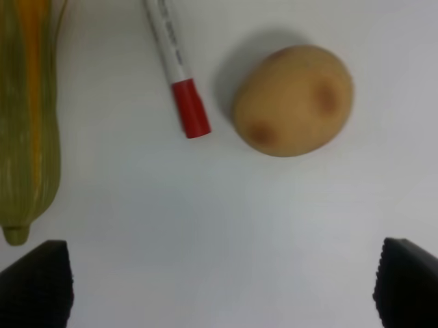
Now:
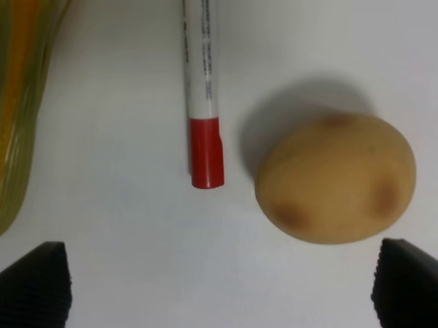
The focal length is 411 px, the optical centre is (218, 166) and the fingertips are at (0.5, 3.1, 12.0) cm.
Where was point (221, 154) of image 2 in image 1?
[203, 107]
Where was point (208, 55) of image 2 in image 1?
[171, 30]
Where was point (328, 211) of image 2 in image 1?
[287, 121]
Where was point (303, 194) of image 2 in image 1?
[266, 113]
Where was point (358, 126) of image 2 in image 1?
[294, 52]
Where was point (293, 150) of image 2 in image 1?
[251, 83]
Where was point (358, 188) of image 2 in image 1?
[304, 96]
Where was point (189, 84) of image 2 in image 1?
[163, 57]
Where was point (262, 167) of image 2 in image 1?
[233, 105]
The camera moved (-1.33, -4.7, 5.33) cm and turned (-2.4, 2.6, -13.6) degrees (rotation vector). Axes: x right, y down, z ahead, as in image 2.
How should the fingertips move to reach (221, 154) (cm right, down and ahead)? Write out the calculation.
In image 1: (203, 107)
Lens distortion: small
Without the rotation = (203, 107) rotated by (2.4, -2.6, 13.6) degrees = (201, 85)
Shift in y = 85 − 154 = -69 px
Pixels from centre = 85 − 166 = -81 px
Depth = (focal length × move down − pixels from centre × move ahead) ÷ shift = (411 × (-4.7) − (-81) × 5.33) ÷ (-69) = (-1931.7 − (-431.73)) ÷ (-69) = -1499.97 ÷ (-69) = 21.7 cm
Right of the camera = (x − centre x) × depth ÷ focal length = (221 − 218) × 21.7 ÷ 411 = 0.2 cm
Down from the camera = (y − centre y) × depth ÷ focal length = (154 − 166) × 21.7 ÷ 411 = -0.6 cm
Offset = (right, down, depth) − fingertips = (0.2, -0.6, 21.7) − (0.5, 3.1, 12.0) = (-0.3, -3.7, 9.7) cm
Between the fingers? no
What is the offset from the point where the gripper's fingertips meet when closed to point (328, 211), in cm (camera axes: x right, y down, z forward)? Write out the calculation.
In image 1: (287, 121)
Lens distortion: small
Without the rotation = (287, 121) rotated by (2.4, -2.6, 13.6) degrees = (279, 119)
Shift in y = 119 − 211 = -92 px
Pixels from centre = 119 − 166 = -47 px
Depth = (focal length × move down − pixels from centre × move ahead) ÷ shift = (411 × (-4.7) − (-47) × 5.33) ÷ (-92) = (-1931.7 − (-250.51)) ÷ (-92) = -1681.19 ÷ (-92) = 18.3 cm
Right of the camera = (x − centre x) × depth ÷ focal length = (328 − 218) × 18.3 ÷ 411 = 4.9 cm
Down from the camera = (y − centre y) × depth ÷ focal length = (211 − 166) × 18.3 ÷ 411 = 2.0 cm
Offset = (right, down, depth) − fingertips = (4.9, 2.0, 18.3) − (0.5, 3.1, 12.0) = (4.4, -1.1, 6.3) cm
Between the fingers? no
